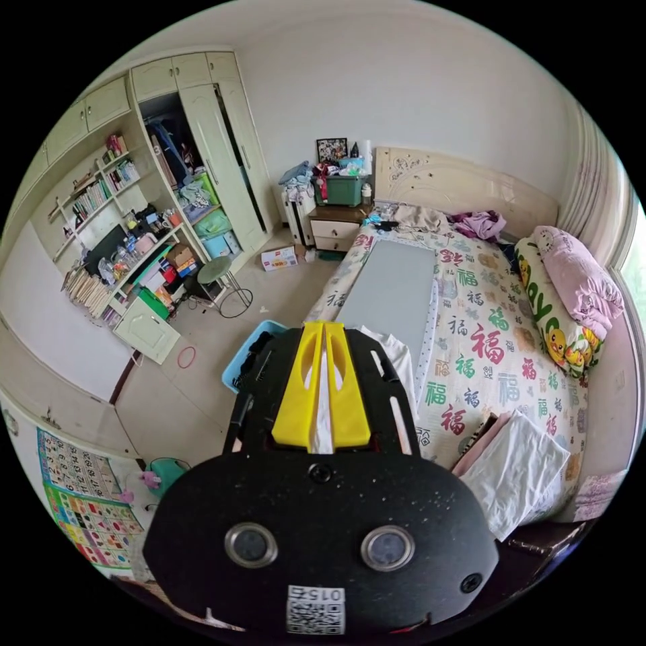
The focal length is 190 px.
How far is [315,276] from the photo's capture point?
2197 mm

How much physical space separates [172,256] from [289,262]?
151.2 centimetres

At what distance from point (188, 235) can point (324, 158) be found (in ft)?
6.042

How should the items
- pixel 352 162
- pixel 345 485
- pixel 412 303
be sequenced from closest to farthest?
pixel 345 485, pixel 412 303, pixel 352 162

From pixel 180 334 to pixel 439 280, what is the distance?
2.888m

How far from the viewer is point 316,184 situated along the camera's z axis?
1775 mm

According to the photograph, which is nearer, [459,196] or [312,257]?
[459,196]

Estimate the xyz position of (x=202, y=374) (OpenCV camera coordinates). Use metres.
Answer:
(-1.264, 0.445, 1.684)

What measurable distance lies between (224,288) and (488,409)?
9.643 feet

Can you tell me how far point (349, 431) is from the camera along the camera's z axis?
0.204 ft

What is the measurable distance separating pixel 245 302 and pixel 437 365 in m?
2.074

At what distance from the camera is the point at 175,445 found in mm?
1271

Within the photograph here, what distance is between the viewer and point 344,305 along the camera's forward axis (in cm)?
120.4

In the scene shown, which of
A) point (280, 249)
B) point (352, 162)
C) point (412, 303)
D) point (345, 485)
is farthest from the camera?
point (280, 249)

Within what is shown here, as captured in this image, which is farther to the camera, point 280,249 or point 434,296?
point 280,249

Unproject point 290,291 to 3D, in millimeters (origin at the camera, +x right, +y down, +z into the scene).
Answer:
(-404, -455, 2125)

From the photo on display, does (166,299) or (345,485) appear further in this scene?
(166,299)

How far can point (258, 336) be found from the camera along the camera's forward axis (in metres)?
1.506

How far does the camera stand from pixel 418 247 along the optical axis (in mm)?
1433

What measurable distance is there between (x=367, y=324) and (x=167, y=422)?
2.116m

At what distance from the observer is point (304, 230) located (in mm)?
2217

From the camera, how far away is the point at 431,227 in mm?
1488

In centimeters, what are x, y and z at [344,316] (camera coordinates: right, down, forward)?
(11.2, -8.7, 114.2)
